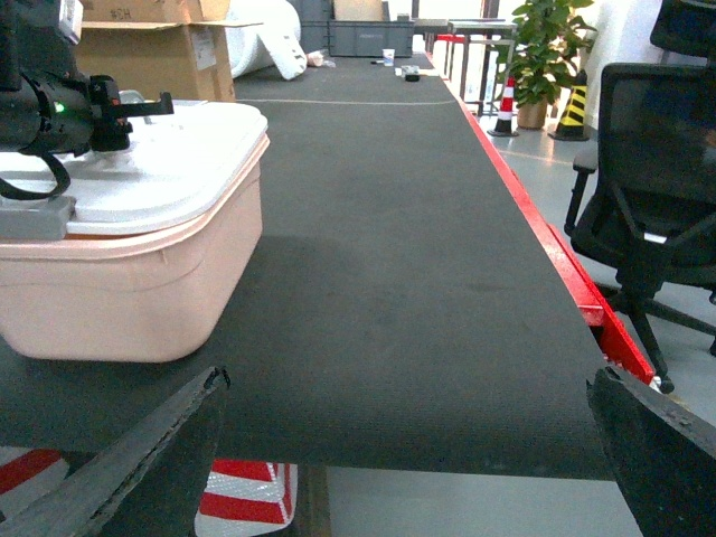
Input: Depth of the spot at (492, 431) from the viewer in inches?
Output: around 15.1 in
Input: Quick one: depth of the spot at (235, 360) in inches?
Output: around 17.0 in
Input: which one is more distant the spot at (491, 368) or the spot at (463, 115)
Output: the spot at (463, 115)
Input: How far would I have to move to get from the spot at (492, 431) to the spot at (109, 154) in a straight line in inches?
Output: around 17.1 in
